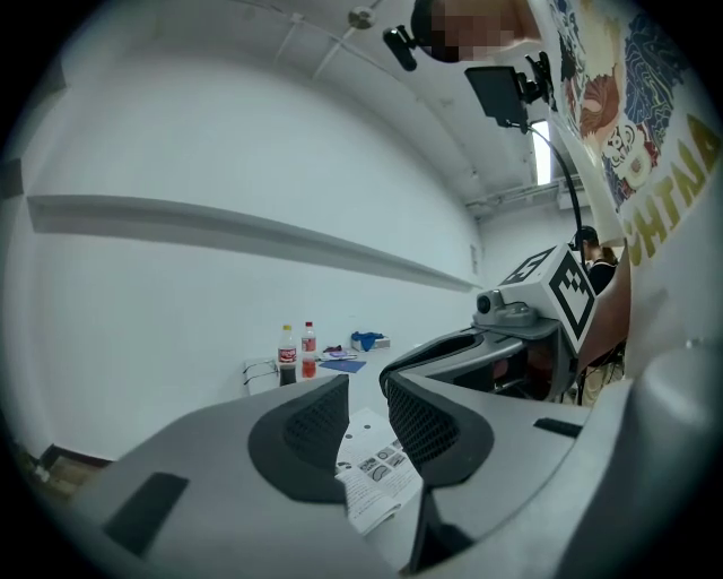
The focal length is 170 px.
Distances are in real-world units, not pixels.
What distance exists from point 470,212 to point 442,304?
237.6cm

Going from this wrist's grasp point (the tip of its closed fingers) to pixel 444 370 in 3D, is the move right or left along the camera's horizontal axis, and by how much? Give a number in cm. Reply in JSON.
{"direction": "right", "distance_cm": 4.4}

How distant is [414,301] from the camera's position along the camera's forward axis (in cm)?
180.4

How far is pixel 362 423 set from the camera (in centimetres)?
38.3

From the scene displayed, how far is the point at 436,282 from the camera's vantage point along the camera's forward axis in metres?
2.173

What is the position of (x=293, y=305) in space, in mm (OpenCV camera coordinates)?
(-441, 97, 1000)

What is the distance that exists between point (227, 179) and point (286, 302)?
759 mm

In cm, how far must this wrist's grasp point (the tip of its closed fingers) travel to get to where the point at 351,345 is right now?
118.1

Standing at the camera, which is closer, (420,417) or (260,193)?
(420,417)

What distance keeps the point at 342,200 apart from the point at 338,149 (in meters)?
0.470

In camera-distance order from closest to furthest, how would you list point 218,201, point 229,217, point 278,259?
point 218,201
point 229,217
point 278,259

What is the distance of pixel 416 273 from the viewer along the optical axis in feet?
6.117

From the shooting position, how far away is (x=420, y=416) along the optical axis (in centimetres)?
7.6

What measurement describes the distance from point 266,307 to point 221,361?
387 millimetres

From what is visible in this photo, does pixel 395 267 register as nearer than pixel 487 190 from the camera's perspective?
Yes

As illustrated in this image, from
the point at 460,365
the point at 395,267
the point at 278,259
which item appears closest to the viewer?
the point at 460,365

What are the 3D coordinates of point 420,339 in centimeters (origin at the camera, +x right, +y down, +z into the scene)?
(63.3, 56.5, 184.5)

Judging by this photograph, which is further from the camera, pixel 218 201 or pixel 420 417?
pixel 218 201

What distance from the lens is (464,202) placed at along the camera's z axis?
2.882m

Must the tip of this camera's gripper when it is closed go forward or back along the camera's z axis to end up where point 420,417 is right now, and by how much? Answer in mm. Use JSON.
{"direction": "back", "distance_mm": 34}

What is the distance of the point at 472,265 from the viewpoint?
2823 millimetres

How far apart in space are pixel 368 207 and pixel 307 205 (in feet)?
1.666

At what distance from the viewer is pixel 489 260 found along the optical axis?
3.279 m

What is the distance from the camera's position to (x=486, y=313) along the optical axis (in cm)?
14.4

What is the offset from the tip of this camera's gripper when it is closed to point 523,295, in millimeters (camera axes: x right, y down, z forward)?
(124, -49, 2)

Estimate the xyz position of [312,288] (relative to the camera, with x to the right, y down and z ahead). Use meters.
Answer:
(-0.344, -0.008, 1.088)

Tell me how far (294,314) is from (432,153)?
8.649ft
